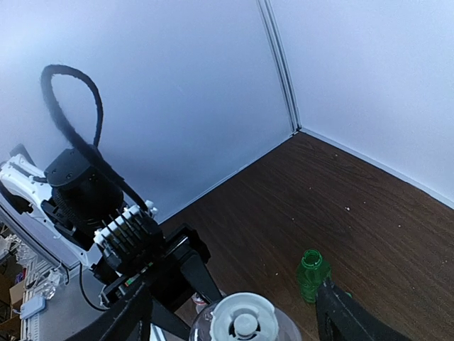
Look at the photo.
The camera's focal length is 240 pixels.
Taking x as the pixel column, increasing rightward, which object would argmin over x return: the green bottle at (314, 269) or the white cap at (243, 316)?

The white cap

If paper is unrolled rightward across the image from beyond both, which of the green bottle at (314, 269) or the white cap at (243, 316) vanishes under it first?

The white cap

